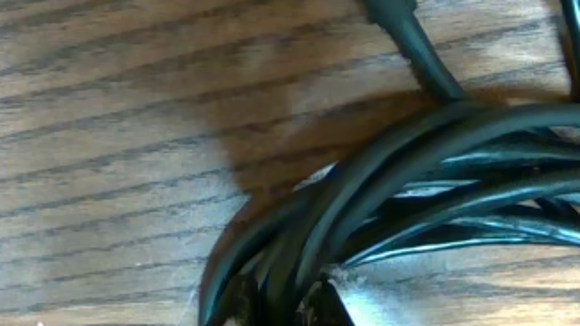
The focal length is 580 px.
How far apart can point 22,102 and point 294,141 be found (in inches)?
1.92

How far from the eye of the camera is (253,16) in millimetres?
93

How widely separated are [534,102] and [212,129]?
57mm

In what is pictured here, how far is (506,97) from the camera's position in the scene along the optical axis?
10.0 centimetres

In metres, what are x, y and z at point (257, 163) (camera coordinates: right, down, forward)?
(-0.006, 0.000, 0.107)

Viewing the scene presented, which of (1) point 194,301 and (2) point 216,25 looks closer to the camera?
(2) point 216,25

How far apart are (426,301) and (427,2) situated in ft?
0.211

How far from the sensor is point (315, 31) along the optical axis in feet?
0.308

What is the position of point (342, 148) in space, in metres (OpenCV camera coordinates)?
(0.010, -0.003, 0.105)

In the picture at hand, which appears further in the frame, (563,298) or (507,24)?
(563,298)

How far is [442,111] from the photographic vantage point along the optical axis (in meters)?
0.097

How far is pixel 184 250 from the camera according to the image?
11.8cm

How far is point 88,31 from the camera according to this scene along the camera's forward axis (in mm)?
95

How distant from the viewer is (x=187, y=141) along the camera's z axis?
0.345 ft

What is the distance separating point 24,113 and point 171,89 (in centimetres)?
2.7

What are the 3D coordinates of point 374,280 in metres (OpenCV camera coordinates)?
(0.017, 0.024, 0.122)

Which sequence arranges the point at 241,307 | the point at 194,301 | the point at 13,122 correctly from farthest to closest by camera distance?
the point at 194,301, the point at 13,122, the point at 241,307

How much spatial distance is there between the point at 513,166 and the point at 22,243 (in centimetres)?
9.5

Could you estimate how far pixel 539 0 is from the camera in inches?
3.57

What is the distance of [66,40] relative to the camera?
0.095 m

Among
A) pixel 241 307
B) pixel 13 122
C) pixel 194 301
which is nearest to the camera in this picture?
pixel 241 307

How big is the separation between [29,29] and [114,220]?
0.130 ft
